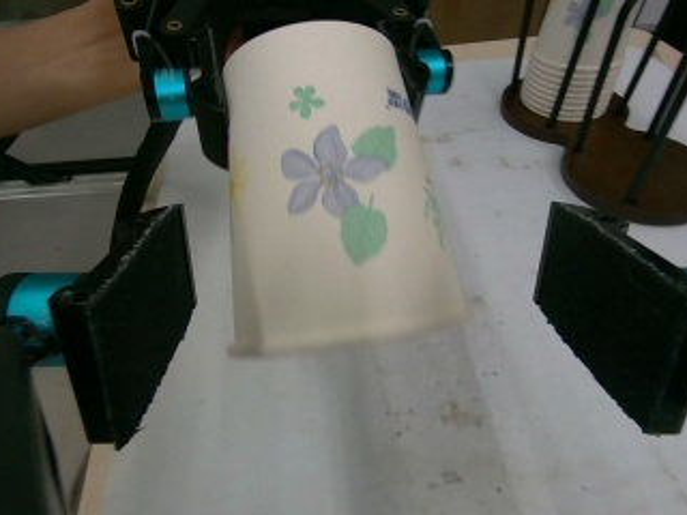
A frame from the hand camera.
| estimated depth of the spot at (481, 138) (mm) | 403 |
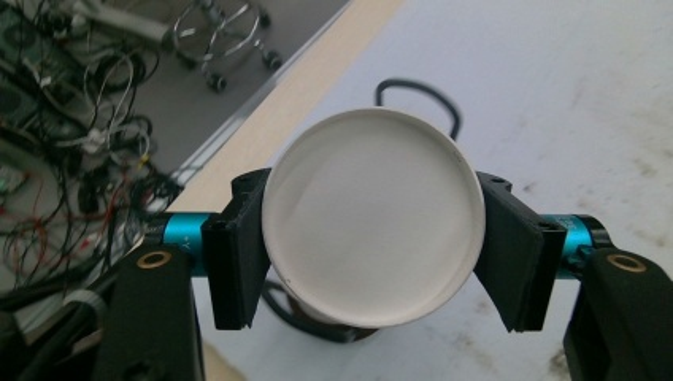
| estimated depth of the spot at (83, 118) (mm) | 1270 |
